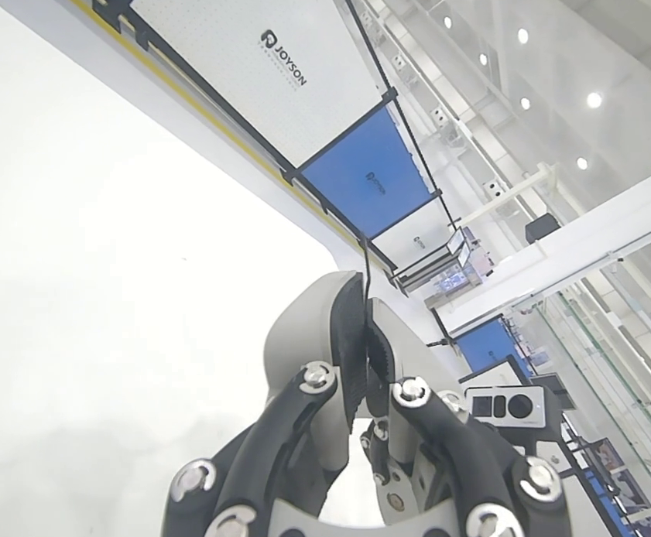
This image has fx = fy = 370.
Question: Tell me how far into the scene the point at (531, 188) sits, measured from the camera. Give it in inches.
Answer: Roughly 191.5 inches.

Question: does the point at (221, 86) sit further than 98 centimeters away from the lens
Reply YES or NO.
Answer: YES.

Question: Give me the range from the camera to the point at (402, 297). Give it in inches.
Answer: Roughly 158.5 inches.

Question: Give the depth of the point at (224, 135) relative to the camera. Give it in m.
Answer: Roughly 2.294 meters.

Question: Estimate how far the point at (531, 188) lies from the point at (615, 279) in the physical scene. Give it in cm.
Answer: Roughly 166.2 centimeters.

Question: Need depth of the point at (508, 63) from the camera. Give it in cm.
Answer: Roughly 469.6 centimeters.

